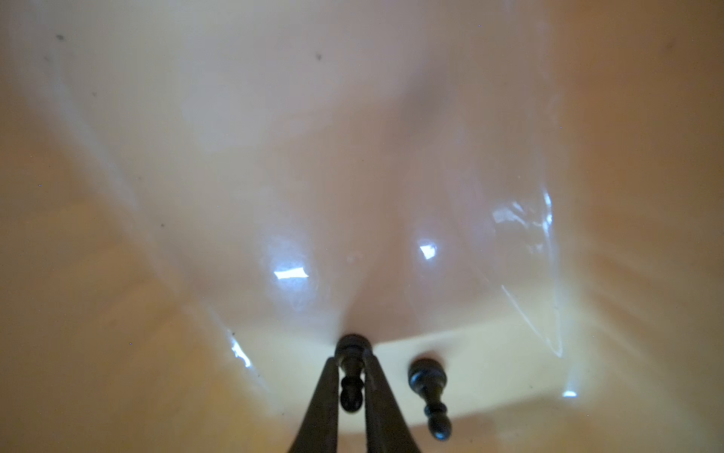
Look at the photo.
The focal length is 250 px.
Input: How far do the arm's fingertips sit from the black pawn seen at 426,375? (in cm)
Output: 3.4 centimeters
